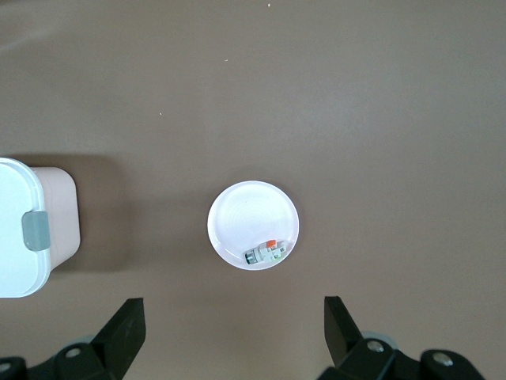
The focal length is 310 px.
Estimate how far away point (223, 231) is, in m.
0.635
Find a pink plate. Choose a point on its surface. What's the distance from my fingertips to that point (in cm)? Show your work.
Where the fingertips would meet: at (234, 302), depth ≈ 16.4 cm
Pink plate: at (246, 214), depth ≈ 62.8 cm
Ahead = object depth − fingertip depth = 62.8 − 16.4 = 46.4 cm
Right of the fingertips ≈ -0.7 cm
Down from the fingertips ≈ -1.3 cm
Total distance = √(ahead² + right² + down²) = √(46.4² + (-0.7)² + (-1.3)²) = 46.4 cm
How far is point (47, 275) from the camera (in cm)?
52.1
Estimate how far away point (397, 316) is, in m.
0.643
